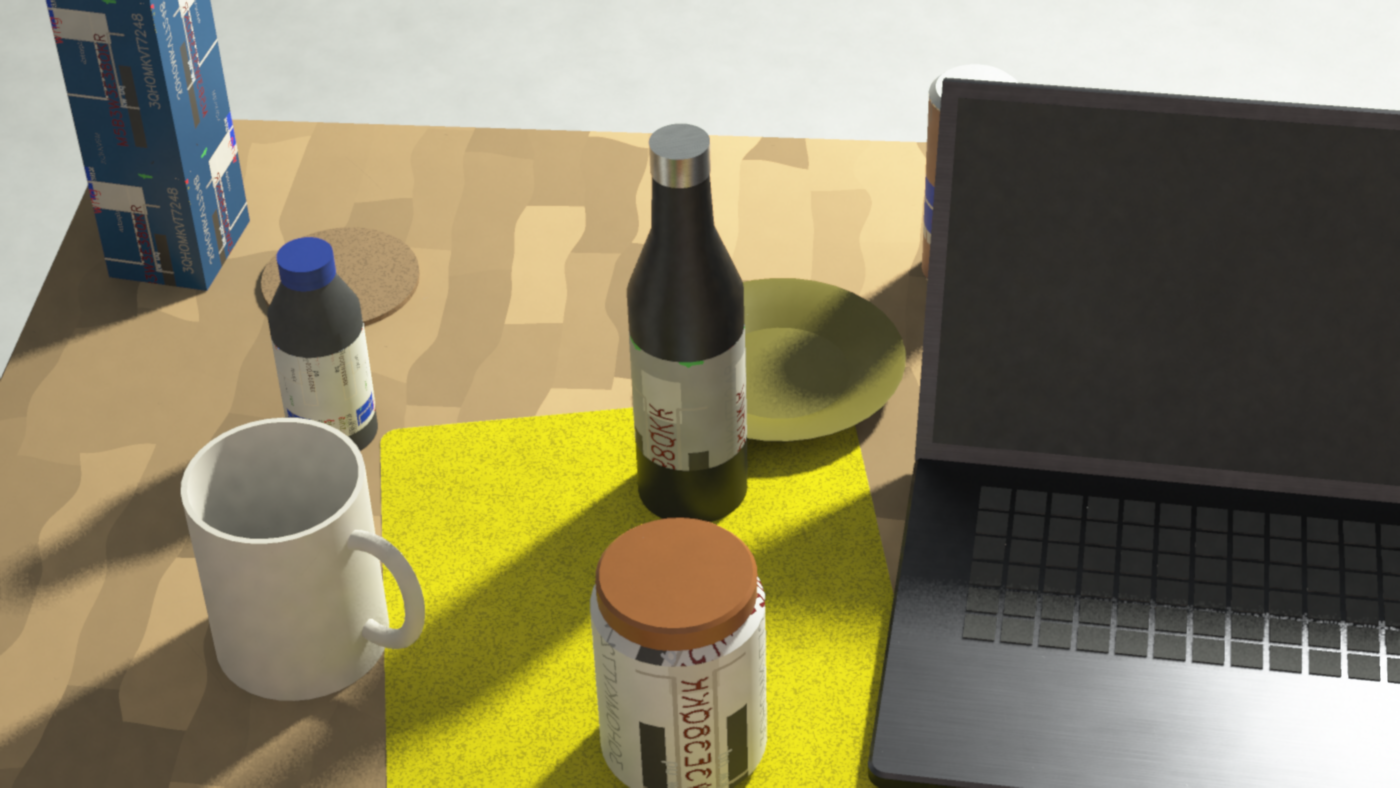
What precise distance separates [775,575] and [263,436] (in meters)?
0.276

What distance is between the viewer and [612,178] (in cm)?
161.0

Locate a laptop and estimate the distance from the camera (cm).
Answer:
[1152,449], 136.9 cm

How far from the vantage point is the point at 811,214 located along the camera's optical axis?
1577 mm

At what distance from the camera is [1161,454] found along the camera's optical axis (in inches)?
53.89

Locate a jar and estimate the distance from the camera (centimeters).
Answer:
(680,656), 116.3 centimeters

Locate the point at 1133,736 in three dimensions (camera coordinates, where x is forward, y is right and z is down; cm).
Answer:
(124.0, 21.0, 16.6)

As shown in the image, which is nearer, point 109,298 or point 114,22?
point 114,22

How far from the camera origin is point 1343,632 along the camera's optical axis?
4.224 feet

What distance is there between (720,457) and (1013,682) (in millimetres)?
198

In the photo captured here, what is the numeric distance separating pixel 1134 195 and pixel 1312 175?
0.091 m

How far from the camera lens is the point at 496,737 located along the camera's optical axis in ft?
4.153

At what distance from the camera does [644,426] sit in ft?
4.406

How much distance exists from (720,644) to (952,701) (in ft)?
0.500

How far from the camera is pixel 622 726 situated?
1.205 metres

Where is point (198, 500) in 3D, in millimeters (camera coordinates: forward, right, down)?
(1268, -248, 53)

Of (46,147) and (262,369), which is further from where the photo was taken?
(46,147)

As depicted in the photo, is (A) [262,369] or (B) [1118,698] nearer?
(B) [1118,698]

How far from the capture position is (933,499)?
4.486 feet
